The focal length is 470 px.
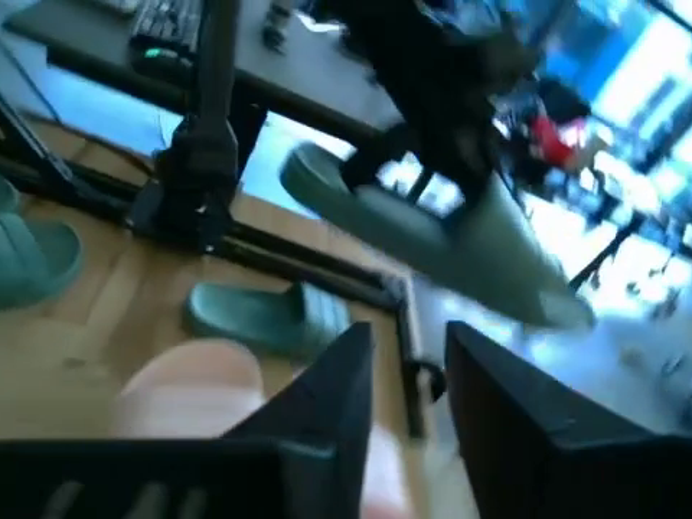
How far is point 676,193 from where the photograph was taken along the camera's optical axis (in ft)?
12.683

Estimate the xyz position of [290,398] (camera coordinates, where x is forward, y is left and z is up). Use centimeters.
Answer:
(6.8, 0.8, -2.0)

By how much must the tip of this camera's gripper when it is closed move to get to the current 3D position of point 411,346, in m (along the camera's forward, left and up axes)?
(0.596, -0.084, -0.114)

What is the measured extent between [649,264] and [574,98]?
1.713 m

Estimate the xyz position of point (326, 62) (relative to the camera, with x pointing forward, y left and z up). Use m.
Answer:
(1.074, 0.043, 0.453)

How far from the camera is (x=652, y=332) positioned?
3351mm

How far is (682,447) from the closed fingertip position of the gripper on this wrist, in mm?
73

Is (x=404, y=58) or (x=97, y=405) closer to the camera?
(x=404, y=58)

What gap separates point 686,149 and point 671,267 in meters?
1.082

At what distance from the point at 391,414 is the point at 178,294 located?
1.047ft

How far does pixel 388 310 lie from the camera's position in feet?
2.504

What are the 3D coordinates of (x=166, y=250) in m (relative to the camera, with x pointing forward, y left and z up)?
(0.659, 0.248, 0.013)

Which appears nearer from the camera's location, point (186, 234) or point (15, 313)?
point (15, 313)

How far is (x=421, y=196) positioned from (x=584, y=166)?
250.7cm

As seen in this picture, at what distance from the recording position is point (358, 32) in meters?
0.361

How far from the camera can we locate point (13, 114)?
0.574 m

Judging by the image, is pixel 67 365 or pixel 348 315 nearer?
pixel 67 365

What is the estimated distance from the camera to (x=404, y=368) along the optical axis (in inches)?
26.72

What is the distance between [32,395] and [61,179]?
0.295m

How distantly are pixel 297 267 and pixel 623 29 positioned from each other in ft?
13.158

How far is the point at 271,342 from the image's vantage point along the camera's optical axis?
22.93 inches

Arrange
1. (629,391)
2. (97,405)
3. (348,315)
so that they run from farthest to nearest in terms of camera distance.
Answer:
1. (629,391)
2. (348,315)
3. (97,405)

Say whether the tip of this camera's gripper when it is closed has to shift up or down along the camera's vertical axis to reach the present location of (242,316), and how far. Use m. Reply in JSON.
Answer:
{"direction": "down", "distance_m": 0.053}

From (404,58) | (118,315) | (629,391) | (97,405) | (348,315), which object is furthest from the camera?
(629,391)

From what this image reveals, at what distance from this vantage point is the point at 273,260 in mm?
721

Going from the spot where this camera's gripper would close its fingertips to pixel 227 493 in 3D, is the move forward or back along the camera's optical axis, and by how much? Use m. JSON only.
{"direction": "back", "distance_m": 0.073}

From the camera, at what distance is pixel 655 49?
3.566 meters
